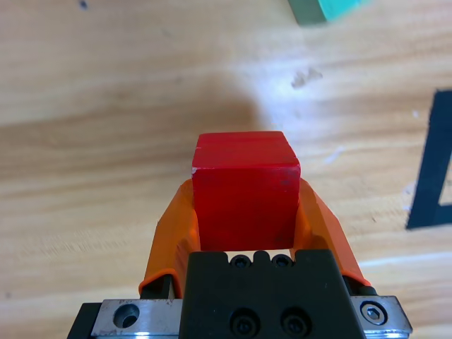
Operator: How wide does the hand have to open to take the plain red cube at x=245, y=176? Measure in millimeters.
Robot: Approx. 41 millimeters
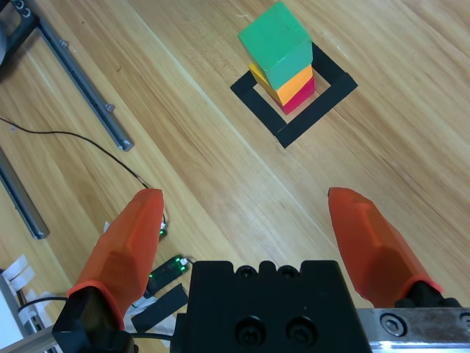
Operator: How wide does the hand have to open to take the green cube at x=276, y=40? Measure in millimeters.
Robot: Approx. 42 millimeters
